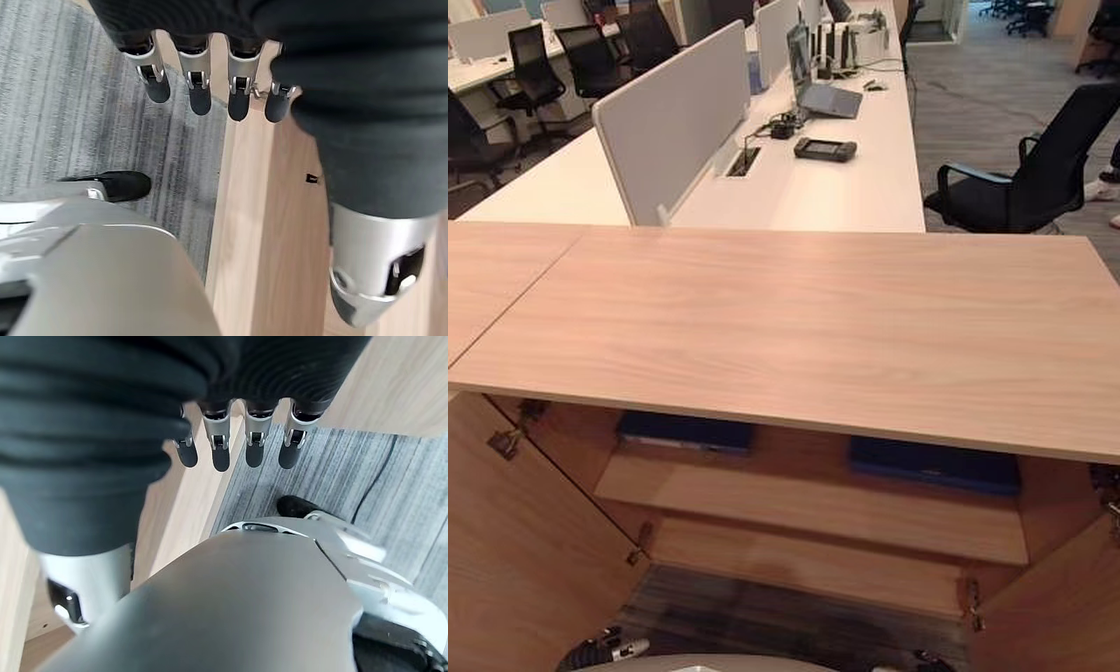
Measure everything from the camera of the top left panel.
Query: Give me the range from the camera to point (x=348, y=317). No need to be exact. Answer in a sentence.
Result: Along the camera's viewing axis, point (x=348, y=317) is 0.08 m out.
Query: Checking: how far is point (x=231, y=235) from my camera right now? No need to be exact. Answer in a sentence.
Result: Point (x=231, y=235) has a depth from the camera of 0.63 m.
Query: Depth-wise, which is further back, point (x=415, y=279) or point (x=189, y=270)? Answer in a sentence.
Result: Comparing point (x=189, y=270) and point (x=415, y=279), the more distant object is point (x=189, y=270).
Query: For this photo, is point (x=331, y=238) or point (x=57, y=46) closer to the camera? Answer in a sentence.
Result: Of the two, point (x=331, y=238) and point (x=57, y=46), the one nearest the camera is point (x=331, y=238).
Query: What's the camera's distance to point (x=434, y=331)? No need to be exact. Answer in a sentence.
Result: From the lens, point (x=434, y=331) is about 0.31 m away.
